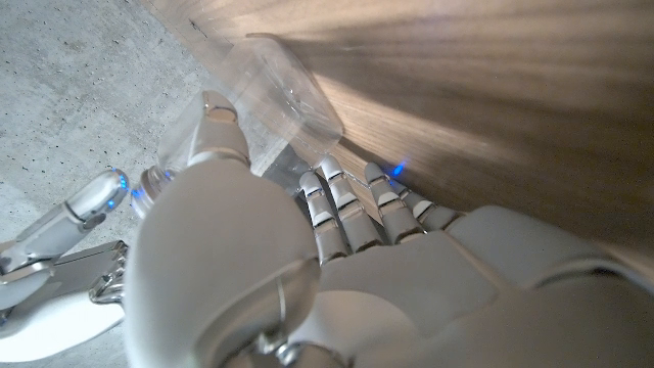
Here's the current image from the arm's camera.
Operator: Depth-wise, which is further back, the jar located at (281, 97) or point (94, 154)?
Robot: Point (94, 154).
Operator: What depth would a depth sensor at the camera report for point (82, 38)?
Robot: 71.0 centimetres.
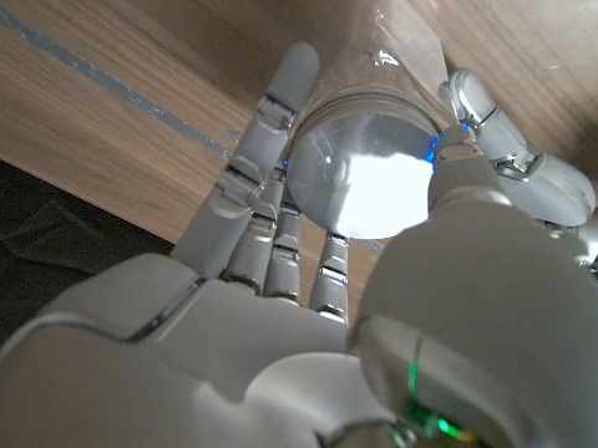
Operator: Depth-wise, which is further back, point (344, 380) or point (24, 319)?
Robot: Point (24, 319).
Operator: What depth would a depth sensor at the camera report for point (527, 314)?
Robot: 5.0 centimetres.
